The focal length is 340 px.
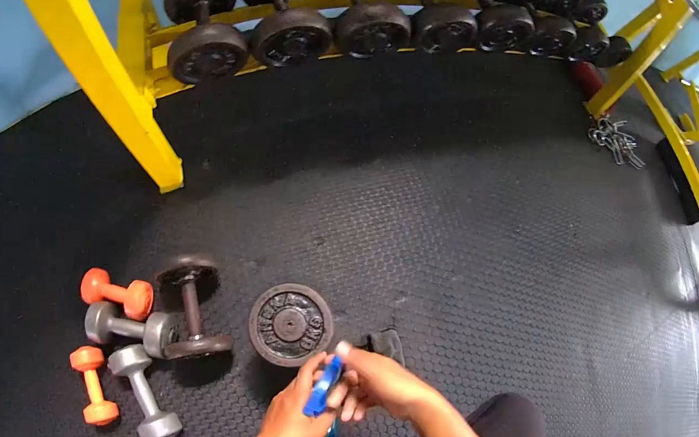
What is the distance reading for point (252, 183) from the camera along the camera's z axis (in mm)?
784

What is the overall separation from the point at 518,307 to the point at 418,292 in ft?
0.895

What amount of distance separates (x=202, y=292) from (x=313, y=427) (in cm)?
41.6

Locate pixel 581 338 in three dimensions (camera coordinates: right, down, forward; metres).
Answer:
(0.654, 0.307, 0.731)

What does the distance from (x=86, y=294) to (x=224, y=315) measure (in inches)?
12.74

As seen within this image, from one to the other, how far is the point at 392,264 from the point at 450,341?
0.220m

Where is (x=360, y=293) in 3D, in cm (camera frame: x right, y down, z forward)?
(2.5, 16.1, 71.7)

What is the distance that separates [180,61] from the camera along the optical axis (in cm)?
51.2

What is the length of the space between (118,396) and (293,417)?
0.514 meters

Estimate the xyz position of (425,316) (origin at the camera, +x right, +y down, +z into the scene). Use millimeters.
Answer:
(171, 213, 715)

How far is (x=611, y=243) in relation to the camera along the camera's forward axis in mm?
856

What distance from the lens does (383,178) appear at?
82.5 centimetres

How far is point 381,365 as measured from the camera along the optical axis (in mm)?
362

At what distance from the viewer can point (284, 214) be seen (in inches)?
30.27

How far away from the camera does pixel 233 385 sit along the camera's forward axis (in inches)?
24.13

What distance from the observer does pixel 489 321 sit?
721 mm

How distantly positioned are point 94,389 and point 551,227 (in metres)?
1.221

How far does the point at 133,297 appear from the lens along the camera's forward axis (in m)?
0.573
